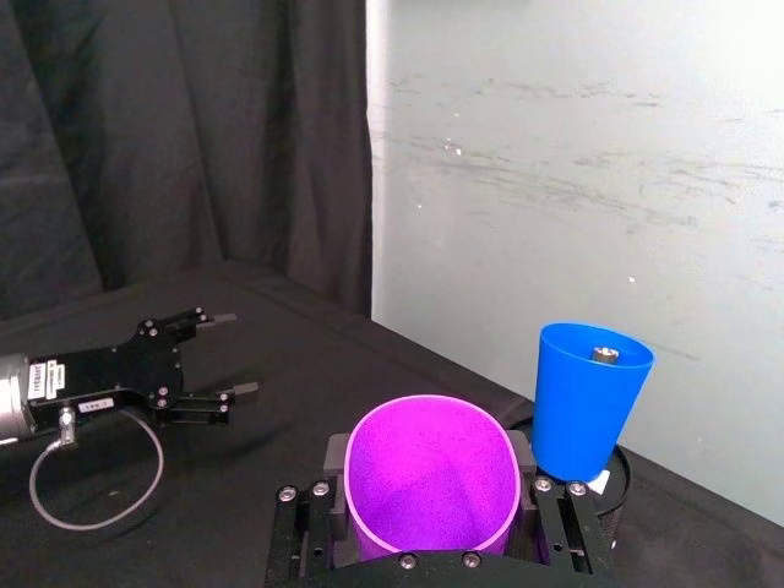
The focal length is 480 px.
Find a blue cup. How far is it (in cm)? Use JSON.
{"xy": [586, 395], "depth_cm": 25.9}
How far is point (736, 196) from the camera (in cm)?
56.4
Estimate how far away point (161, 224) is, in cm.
77.4
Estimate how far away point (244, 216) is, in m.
0.86
